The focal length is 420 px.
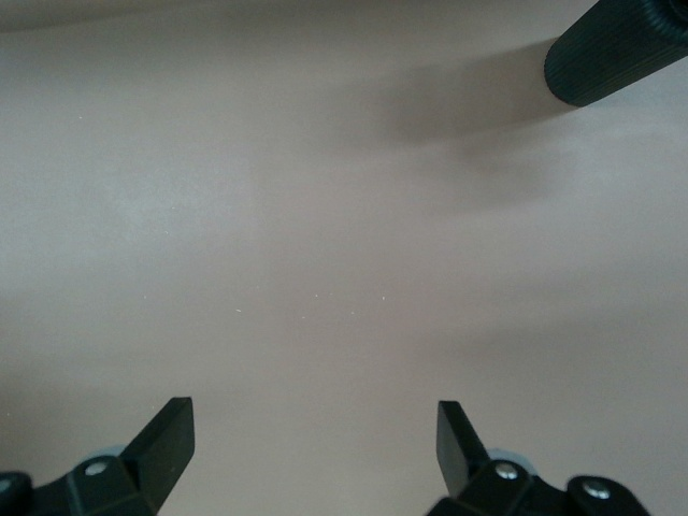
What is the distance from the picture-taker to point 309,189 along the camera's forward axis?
558 mm

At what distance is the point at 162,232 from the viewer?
566 mm

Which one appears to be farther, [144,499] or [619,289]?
[619,289]

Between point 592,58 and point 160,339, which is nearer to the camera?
point 592,58

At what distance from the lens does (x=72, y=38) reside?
54.7 centimetres

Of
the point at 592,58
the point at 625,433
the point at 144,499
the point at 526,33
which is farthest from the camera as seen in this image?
the point at 625,433

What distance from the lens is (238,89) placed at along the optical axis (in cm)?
54.8

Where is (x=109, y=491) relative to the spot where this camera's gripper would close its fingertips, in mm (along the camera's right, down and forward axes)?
(-46, -4, -65)

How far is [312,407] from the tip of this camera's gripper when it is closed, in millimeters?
447

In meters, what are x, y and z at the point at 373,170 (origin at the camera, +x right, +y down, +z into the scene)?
(0.036, -0.119, 0.554)

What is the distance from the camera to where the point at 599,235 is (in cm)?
55.5

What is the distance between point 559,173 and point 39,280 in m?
0.727

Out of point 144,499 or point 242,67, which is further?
point 242,67

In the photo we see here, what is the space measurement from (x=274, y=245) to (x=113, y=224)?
22.4 cm

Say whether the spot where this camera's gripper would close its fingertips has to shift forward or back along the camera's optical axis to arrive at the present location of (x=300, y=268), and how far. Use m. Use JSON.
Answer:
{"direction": "forward", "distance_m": 0.403}

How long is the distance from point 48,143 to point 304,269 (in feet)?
1.270

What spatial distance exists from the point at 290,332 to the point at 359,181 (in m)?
0.227

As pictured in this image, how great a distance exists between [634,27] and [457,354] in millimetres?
409

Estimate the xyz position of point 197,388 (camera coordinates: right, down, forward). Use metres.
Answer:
(-0.211, 0.182, 0.584)

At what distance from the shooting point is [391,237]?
56.1cm

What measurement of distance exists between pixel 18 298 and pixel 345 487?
53.4 centimetres

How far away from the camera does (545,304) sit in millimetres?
564

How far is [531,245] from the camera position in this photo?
21.97 inches

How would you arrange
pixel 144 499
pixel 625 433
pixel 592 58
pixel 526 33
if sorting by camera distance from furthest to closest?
1. pixel 625 433
2. pixel 526 33
3. pixel 592 58
4. pixel 144 499

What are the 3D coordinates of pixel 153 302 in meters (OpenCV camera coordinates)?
(-0.269, 0.060, 0.575)

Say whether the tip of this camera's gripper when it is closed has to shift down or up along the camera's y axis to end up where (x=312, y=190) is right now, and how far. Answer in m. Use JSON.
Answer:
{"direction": "up", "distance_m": 0.152}

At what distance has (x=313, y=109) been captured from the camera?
549mm
